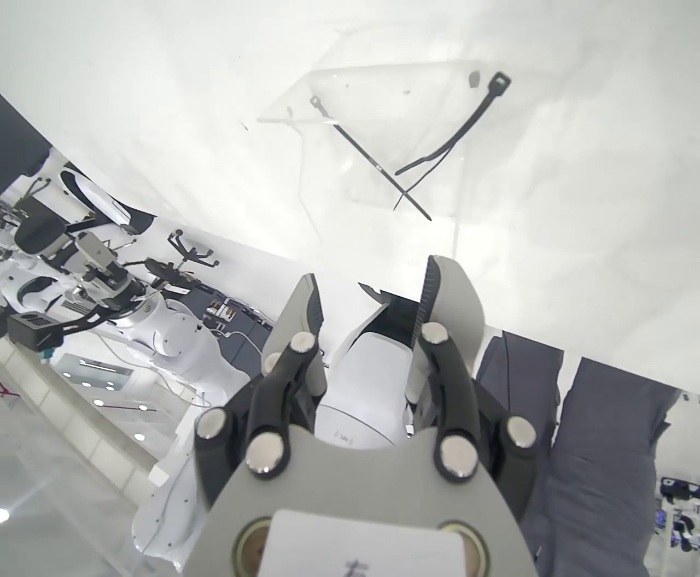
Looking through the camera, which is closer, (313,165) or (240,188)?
(313,165)

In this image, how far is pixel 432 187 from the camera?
0.509 feet

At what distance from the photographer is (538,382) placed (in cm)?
67.5

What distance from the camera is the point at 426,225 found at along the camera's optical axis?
18.5cm

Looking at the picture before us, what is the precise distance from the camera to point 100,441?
10.369 feet

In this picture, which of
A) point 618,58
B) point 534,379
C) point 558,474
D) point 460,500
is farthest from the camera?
point 534,379

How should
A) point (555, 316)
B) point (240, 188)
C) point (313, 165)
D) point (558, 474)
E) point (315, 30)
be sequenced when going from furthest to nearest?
point (558, 474) > point (240, 188) > point (555, 316) > point (313, 165) > point (315, 30)

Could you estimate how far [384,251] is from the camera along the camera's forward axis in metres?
0.237

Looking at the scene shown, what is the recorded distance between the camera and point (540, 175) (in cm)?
12.3

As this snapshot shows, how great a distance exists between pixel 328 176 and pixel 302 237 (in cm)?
10.8

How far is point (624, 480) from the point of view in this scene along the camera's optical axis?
40.1cm

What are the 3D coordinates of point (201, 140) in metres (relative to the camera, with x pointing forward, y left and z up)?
(0.208, 0.126, 0.109)

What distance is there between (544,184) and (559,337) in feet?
0.578

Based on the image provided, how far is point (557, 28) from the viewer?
0.257ft

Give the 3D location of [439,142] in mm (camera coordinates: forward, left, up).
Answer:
(130, -43, 66)

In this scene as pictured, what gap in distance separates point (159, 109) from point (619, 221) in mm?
313

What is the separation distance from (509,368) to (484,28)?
2.508ft

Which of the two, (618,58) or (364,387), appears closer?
(618,58)

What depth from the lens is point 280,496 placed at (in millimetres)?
51

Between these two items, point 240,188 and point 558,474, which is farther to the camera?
point 558,474

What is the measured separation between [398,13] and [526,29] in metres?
0.046

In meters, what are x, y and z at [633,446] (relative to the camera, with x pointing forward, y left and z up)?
(0.425, -0.504, -0.316)

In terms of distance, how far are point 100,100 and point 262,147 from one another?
0.594 ft
